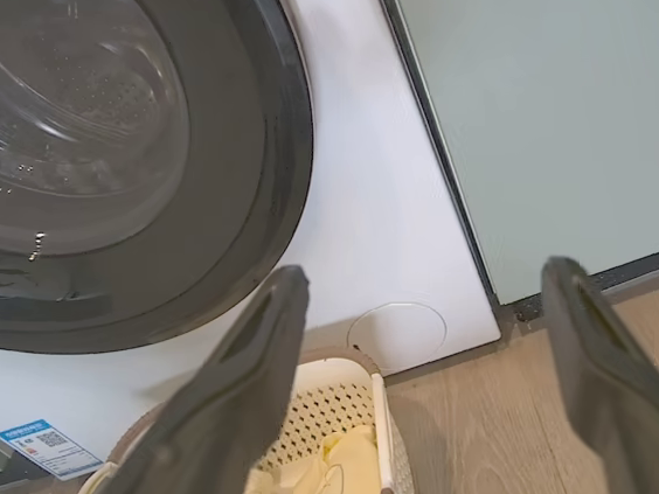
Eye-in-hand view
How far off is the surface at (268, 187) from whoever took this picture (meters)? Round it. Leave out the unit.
0.47
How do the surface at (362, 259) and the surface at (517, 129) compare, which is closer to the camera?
surface at (517, 129)
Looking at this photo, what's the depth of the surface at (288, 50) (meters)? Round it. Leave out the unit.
0.39
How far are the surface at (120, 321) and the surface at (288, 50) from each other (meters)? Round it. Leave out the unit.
0.31
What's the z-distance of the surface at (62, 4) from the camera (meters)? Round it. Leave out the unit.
0.43
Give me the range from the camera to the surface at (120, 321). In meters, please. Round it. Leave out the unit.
0.57
